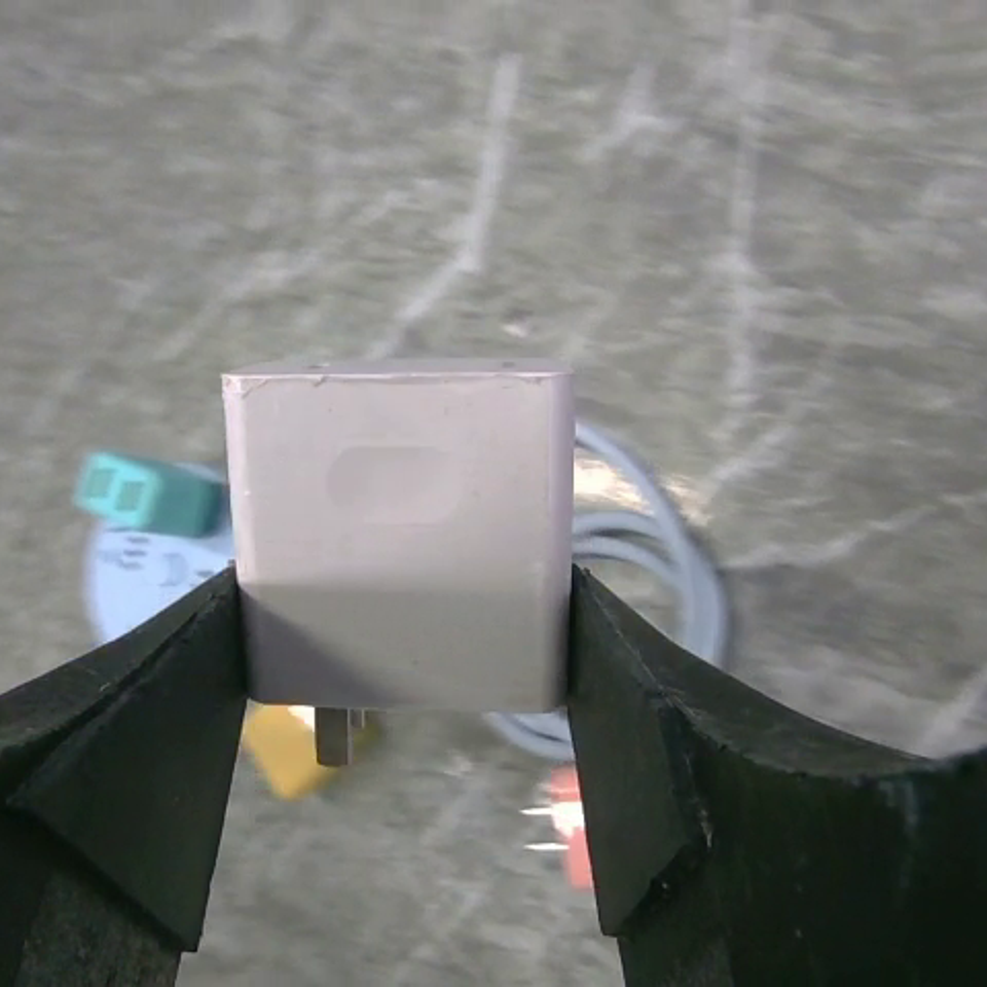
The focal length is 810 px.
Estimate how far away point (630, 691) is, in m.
0.09
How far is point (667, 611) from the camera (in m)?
0.30
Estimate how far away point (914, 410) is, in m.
0.28
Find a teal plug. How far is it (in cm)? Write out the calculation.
Position in the image: (147, 494)
Opposite edges: (142, 528), (155, 462)
Apparent span = √((155 − 142)² + (528 − 462)²) = 67 px
Actual span ≈ 2.7 cm
Distance = focal length × actual span / apparent span = 810 × 2.7 / 67 = 32.6 cm
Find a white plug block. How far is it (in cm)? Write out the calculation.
Position in the image: (404, 492)
Opposite edges: (235, 535), (570, 535)
Apparent span = 570 − 235 = 335 px
Actual span ≈ 5.3 cm
Distance = focal length × actual span / apparent span = 810 × 5.3 / 335 = 12.8 cm
